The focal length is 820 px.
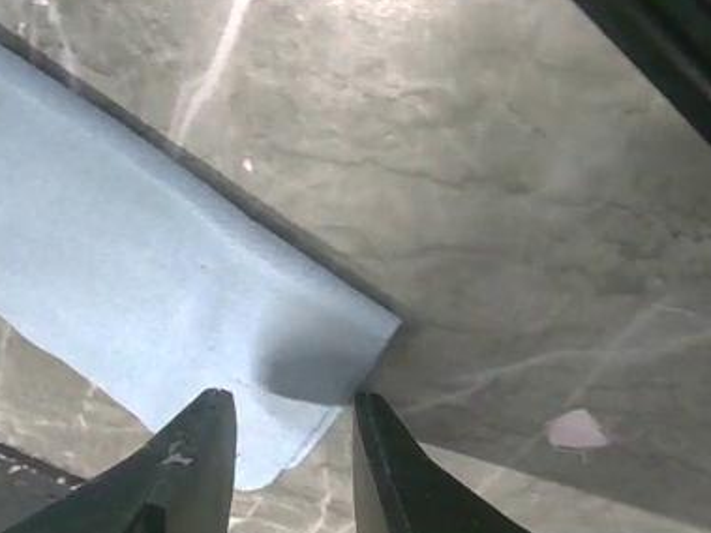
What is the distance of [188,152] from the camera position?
134mm

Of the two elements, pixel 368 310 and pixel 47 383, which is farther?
pixel 47 383

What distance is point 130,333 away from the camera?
16.5 centimetres

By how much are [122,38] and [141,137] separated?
1.7 centimetres

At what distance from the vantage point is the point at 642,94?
0.10m

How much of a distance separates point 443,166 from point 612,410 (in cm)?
4.8

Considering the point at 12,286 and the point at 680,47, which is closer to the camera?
the point at 680,47

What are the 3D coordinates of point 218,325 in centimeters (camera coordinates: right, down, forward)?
(-2.6, 1.1, 15.2)

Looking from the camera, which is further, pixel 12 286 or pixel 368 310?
pixel 12 286

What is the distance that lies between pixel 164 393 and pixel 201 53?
0.257 ft

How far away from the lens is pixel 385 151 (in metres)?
0.12

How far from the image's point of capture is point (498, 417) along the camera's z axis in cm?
14.0

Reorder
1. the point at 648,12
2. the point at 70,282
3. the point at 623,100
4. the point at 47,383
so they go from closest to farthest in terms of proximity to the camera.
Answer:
the point at 648,12 → the point at 623,100 → the point at 70,282 → the point at 47,383

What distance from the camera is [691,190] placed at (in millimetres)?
105

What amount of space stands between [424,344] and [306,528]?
0.223 ft

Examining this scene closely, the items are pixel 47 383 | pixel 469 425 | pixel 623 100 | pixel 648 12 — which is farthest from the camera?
pixel 47 383

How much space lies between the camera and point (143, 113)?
133mm

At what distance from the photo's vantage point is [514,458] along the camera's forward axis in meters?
0.14

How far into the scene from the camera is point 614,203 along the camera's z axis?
0.361 ft

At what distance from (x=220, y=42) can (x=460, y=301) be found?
0.05m

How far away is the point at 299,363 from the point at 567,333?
0.163ft

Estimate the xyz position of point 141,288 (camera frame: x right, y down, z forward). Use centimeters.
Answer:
(-4.1, 0.4, 15.6)

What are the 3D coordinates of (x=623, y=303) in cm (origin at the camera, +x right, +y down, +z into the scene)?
(3.8, 0.5, 11.8)
